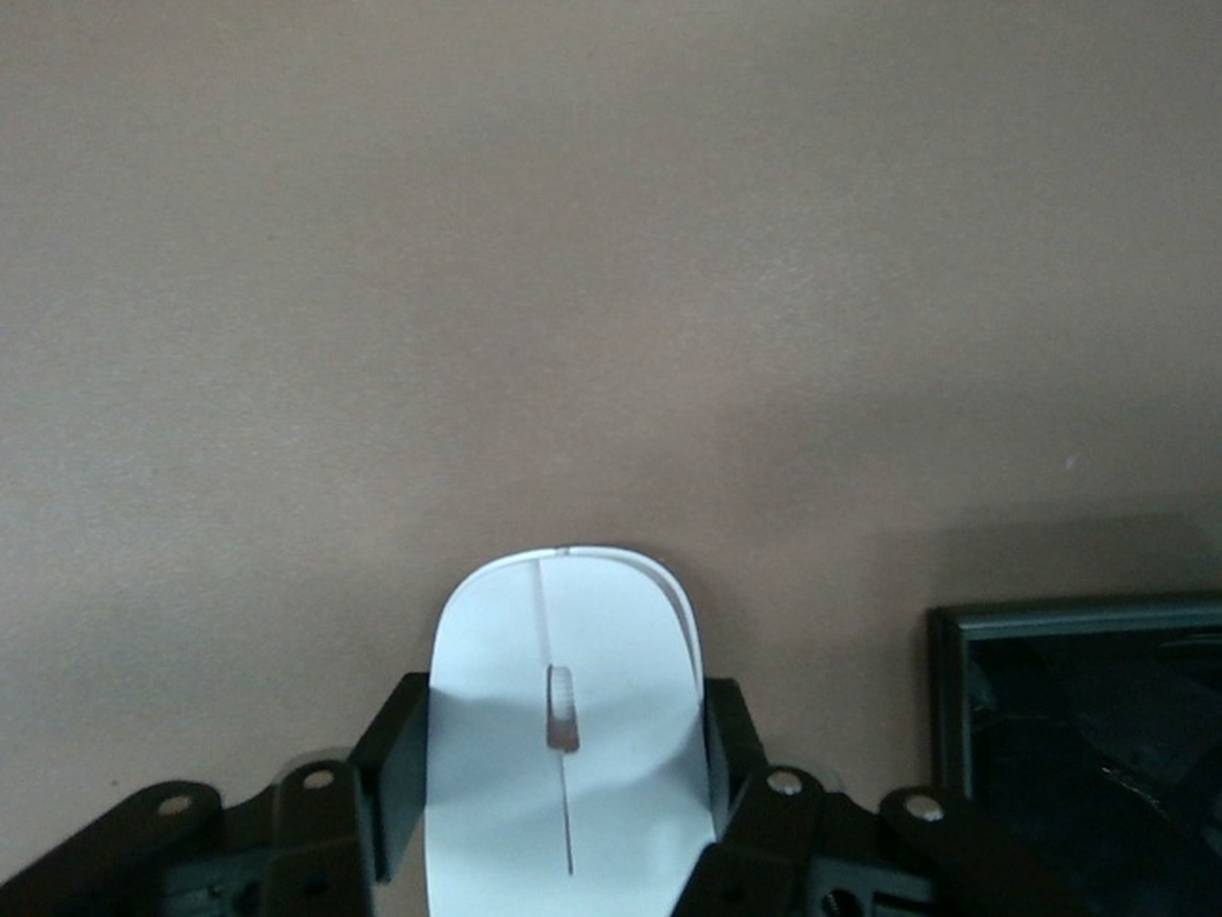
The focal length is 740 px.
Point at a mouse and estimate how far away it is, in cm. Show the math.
Location: (566, 797)
Opposite edges: (428, 731), (701, 731)
Apparent size = 701 − 428 = 273 px
Physical size ≈ 5.0 cm
Depth = focal length × physical size ÷ apparent size = 740 × 5.0 ÷ 273 = 13.6 cm
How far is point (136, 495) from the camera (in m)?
0.16
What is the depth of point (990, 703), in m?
0.15
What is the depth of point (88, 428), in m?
0.16
